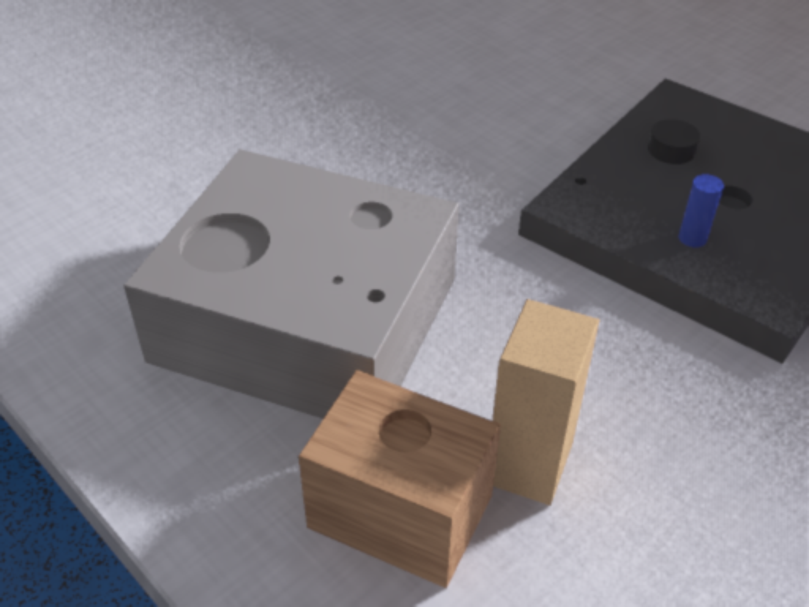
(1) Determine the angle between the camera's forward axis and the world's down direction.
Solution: 45 degrees
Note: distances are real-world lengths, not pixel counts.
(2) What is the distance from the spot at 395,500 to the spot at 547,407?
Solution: 77 mm
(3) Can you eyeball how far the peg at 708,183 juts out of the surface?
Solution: 41 mm
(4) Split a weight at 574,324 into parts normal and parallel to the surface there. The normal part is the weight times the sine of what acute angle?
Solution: 90 degrees
